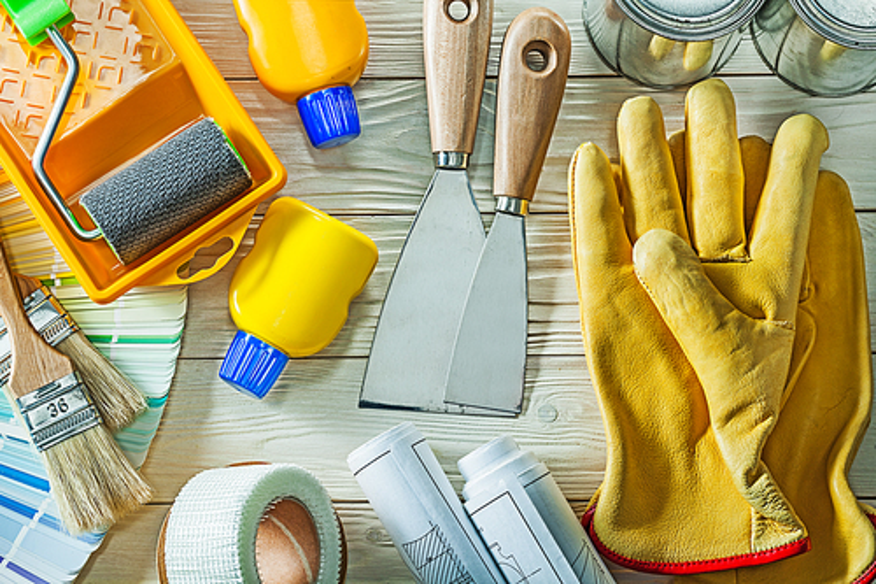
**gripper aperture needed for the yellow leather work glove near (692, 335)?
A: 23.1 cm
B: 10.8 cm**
B

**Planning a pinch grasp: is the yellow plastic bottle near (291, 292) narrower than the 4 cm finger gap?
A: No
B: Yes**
A

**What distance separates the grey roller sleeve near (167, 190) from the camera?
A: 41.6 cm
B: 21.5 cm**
A

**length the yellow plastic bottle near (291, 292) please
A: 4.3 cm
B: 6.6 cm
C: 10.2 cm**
C

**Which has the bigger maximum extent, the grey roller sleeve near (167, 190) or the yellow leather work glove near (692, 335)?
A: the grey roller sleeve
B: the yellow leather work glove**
B

